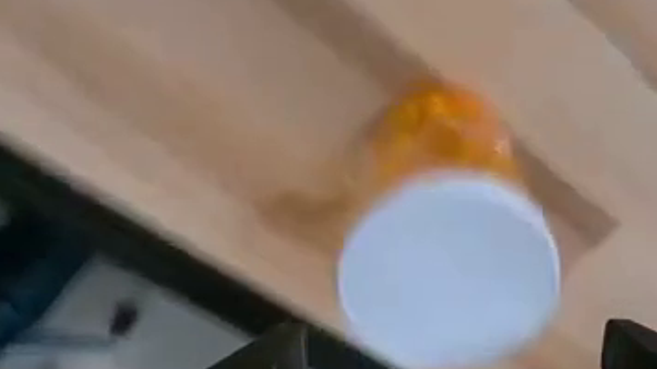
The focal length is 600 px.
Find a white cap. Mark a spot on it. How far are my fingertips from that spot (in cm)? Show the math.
Where the fingertips would meet: at (468, 345), depth ≈ 10.9 cm
White cap: at (451, 257), depth ≈ 11.8 cm
Ahead = object depth - fingertip depth = 11.8 - 10.9 = 0.9 cm
Right of the fingertips ≈ -0.3 cm
Down from the fingertips ≈ -1.6 cm
Straight-line distance = sqrt(ahead^2 + right^2 + down^2) = sqrt(0.9^2 + (-0.3)^2 + (-1.6)^2) = 1.9 cm
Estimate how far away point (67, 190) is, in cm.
18.5
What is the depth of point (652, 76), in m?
0.163
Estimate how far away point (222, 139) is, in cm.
17.6
